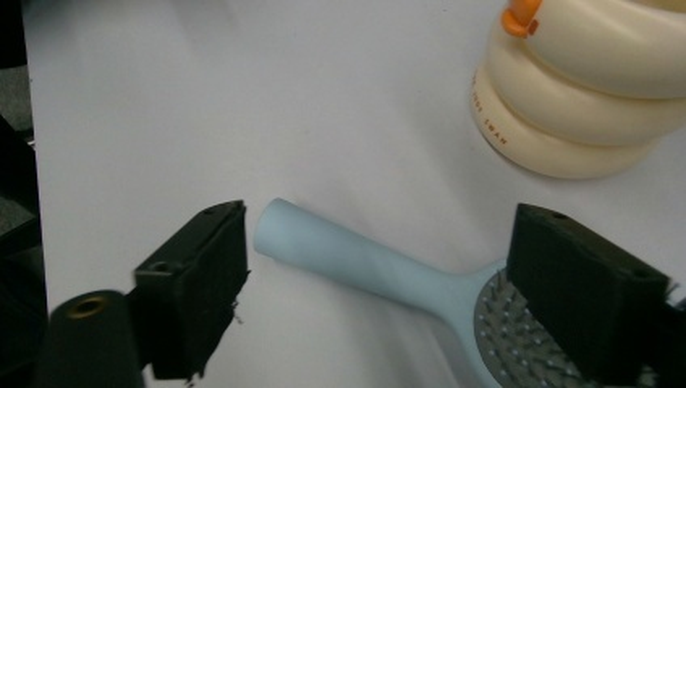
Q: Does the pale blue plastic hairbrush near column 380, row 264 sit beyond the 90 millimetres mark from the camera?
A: yep
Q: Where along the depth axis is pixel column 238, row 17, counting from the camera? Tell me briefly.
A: 283 millimetres from the camera.
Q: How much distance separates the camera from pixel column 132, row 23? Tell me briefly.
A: Its depth is about 290 millimetres.
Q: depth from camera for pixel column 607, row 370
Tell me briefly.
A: 66 millimetres, roughly.
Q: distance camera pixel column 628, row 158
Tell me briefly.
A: The depth is 177 millimetres.
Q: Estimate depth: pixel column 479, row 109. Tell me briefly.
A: It's roughly 201 millimetres from the lens.
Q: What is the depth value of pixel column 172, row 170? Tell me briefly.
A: It's 225 millimetres away.
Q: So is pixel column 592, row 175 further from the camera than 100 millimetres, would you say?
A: yep
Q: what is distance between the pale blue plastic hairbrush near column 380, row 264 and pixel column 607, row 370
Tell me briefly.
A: 110 millimetres
